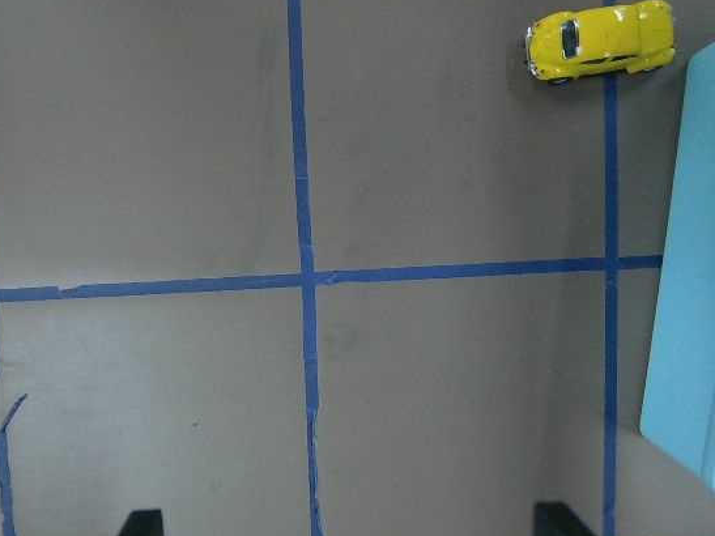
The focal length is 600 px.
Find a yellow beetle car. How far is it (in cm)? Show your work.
Location: (571, 45)
Opposite edges: (526, 52), (672, 32)
Size in the image = sqrt((672 - 526)^2 + (52 - 32)^2) = 147 px
Real size: about 10.0 cm
Distance = focal length * real size / size in the image = 600 * 10.0 / 147 = 40.8 cm
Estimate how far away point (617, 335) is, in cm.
47.8
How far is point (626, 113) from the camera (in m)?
0.460
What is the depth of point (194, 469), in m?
0.480
